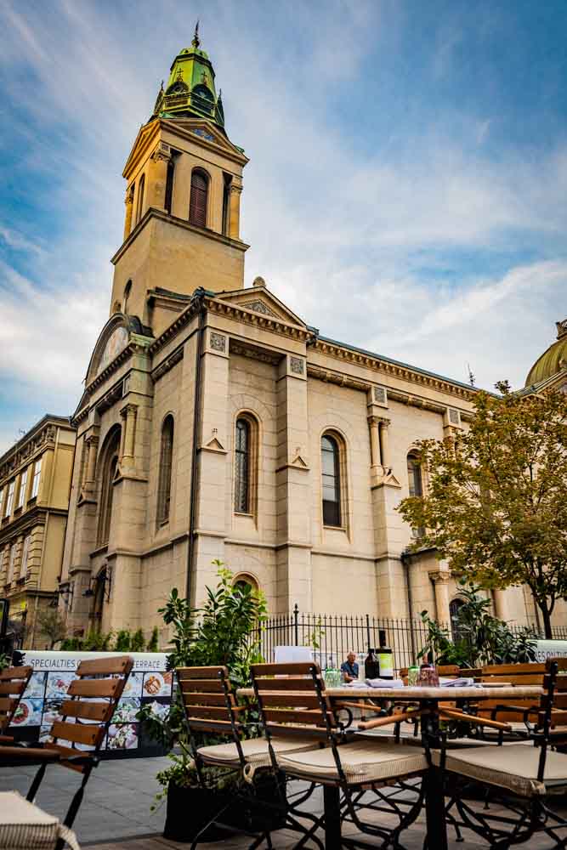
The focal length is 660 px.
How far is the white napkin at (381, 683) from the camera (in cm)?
502.7
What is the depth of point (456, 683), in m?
5.078
